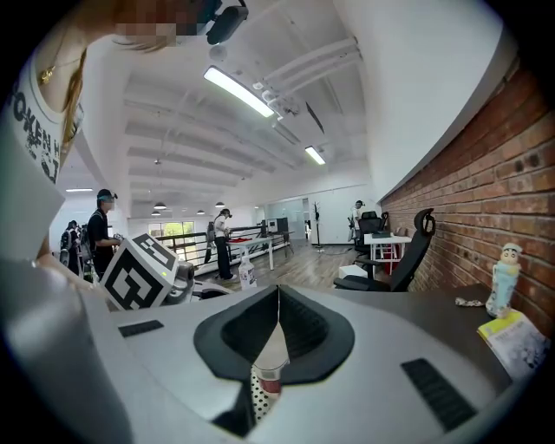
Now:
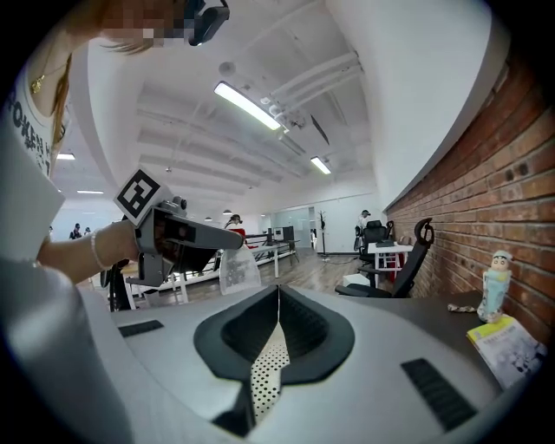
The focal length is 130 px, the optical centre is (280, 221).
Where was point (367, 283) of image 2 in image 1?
[364, 274]
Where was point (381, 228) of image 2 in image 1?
[376, 219]
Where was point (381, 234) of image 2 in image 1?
[377, 225]
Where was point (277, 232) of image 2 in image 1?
[271, 224]
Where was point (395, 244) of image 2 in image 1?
[392, 235]
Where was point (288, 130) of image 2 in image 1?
[282, 117]
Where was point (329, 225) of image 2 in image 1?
[324, 216]
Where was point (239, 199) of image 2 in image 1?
[231, 190]
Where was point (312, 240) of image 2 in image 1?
[306, 231]
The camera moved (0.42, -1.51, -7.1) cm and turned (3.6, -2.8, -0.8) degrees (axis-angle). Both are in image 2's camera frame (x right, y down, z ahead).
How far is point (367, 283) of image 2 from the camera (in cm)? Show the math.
In image 1: (364, 274)
Lens distortion: too large to triangulate
Depth ≈ 156.8 cm
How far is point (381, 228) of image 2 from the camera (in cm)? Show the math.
In image 1: (376, 219)
Lens distortion: too large to triangulate
Depth ≈ 258.1 cm
